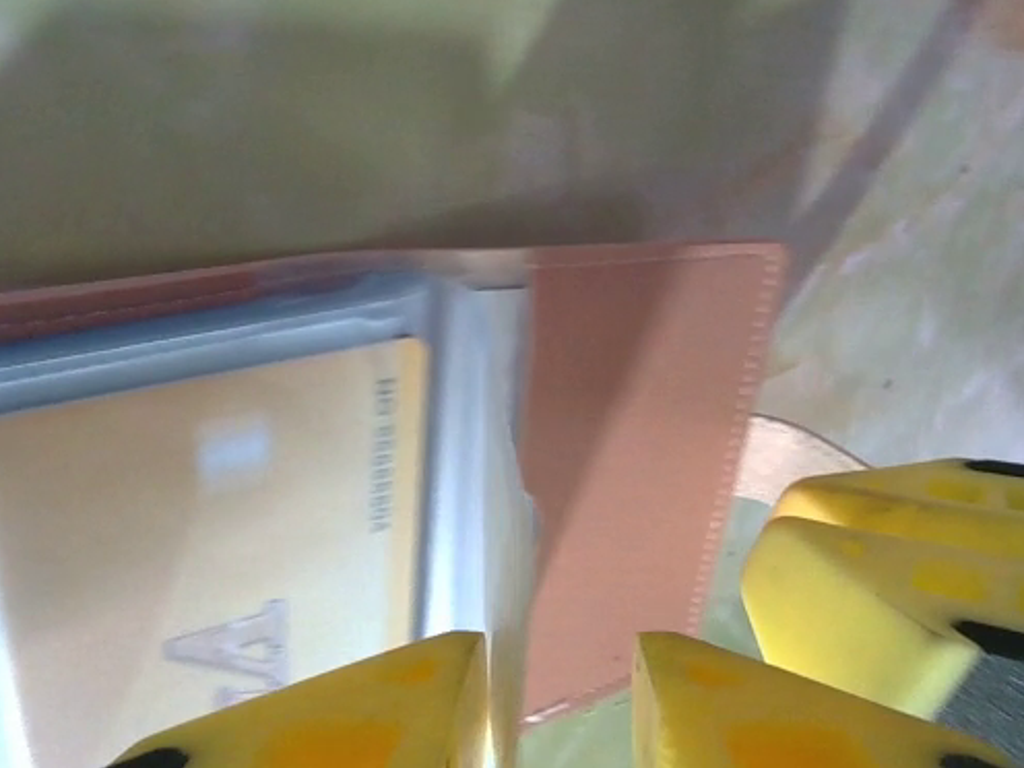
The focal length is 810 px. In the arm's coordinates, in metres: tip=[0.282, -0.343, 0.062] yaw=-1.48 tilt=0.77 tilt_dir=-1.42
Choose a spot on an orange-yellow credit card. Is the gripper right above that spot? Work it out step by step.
Orange-yellow credit card: at (201, 556)
Spot straight below the gripper: (394, 492)
Gap right in the picture ≈ -0.028 m
Gap up in the picture ≈ 0.004 m
Picture right, in the arm's axes = (cos(yaw), sin(yaw)) = (cos(-1.48), sin(-1.48)) = (0.091, -0.996)
Picture up, in the arm's axes = (-sin(yaw), cos(yaw)) = (0.996, 0.091)
Move = gap right × picture right + gap up × picture up = -0.028 × (0.091, -0.996) + 0.004 × (0.996, 0.091) = (0.001, 0.028) m
New position = tip + move = (0.282, -0.343) + (0.001, 0.028) = (0.283, -0.315) m
Distance to move = √(0.001² + 0.028²) = 0.028 m
Lined up (within 0.02 m)? 0.028 ≥ 0.02, so no
